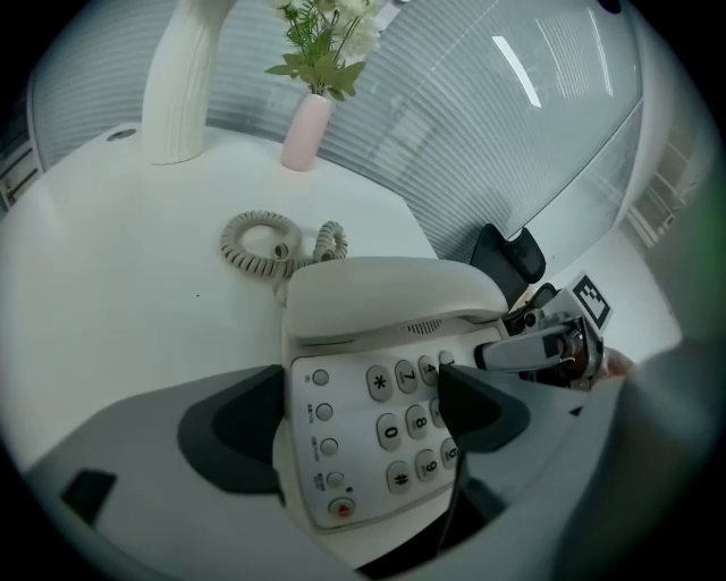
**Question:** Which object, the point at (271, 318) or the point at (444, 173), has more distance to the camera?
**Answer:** The point at (444, 173)

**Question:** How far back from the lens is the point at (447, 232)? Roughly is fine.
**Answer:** ~680 millimeters

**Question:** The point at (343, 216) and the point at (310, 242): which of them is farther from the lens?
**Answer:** The point at (343, 216)

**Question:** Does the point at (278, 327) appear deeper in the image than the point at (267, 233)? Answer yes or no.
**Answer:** No

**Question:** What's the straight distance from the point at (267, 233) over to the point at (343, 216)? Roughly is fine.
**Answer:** ~117 millimeters

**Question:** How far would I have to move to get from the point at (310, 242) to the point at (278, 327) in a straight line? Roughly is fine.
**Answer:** ~101 millimeters

